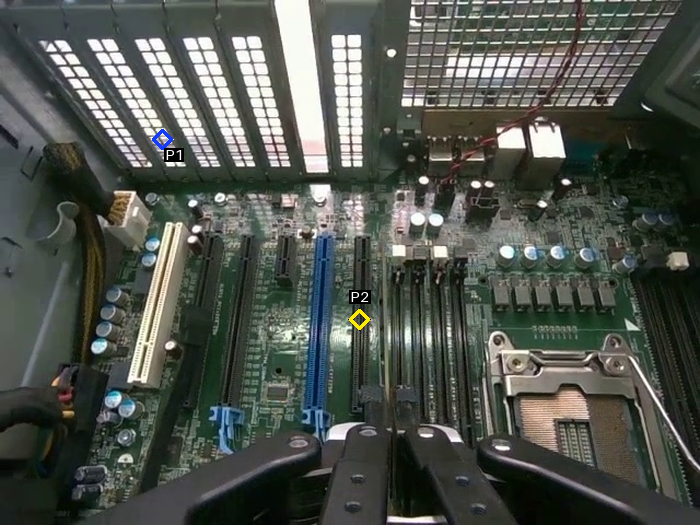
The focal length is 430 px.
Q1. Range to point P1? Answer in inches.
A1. about 9.0 inches

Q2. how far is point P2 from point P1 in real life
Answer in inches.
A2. about 5.6 inches

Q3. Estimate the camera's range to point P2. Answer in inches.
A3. about 8.5 inches

